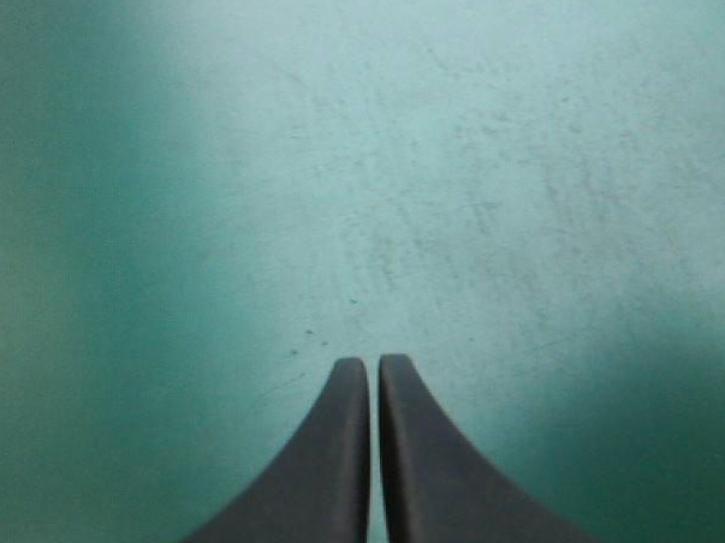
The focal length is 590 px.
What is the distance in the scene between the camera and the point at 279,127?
1.311 ft

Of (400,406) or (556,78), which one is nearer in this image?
(400,406)

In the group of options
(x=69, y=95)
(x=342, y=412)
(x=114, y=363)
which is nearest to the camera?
(x=342, y=412)

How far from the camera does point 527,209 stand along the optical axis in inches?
14.95

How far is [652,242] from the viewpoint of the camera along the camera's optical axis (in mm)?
373

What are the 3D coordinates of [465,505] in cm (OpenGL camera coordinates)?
(1.2, -2.7, -6.9)

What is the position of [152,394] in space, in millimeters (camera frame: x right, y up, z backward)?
(-110, -65, -318)

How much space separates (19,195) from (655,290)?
15.36 inches

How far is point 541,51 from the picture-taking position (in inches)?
17.34

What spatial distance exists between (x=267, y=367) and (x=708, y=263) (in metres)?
0.273

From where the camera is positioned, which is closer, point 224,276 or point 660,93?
point 224,276

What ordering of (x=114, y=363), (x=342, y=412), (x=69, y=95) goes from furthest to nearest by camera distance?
(x=69, y=95)
(x=114, y=363)
(x=342, y=412)

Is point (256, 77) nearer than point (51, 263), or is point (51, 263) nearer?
point (51, 263)

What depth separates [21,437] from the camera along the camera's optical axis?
306mm

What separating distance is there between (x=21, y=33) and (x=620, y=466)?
482 mm

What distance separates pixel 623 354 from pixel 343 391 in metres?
0.285

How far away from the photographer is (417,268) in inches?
14.11

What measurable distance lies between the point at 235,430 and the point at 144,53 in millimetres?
279

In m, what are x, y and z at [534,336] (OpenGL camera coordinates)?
(0.098, -0.037, -0.343)

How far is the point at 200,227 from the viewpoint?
1.193 ft

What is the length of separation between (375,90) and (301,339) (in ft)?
0.627

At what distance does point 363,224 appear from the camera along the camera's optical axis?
370mm

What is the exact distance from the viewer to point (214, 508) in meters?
0.296
